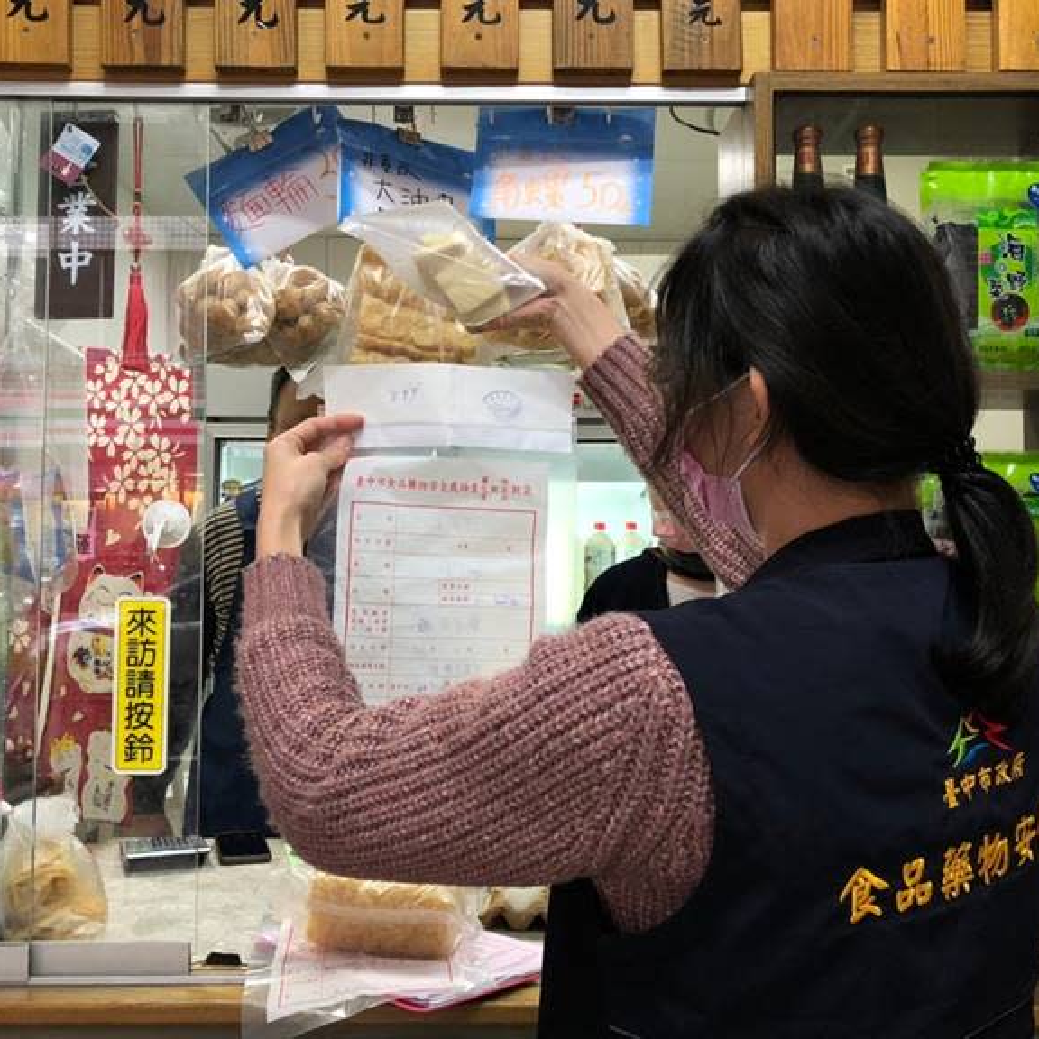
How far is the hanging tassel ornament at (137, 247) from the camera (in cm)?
164.6
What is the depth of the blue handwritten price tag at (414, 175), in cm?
170.7
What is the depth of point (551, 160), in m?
1.711
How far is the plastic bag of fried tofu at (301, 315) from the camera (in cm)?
161.2
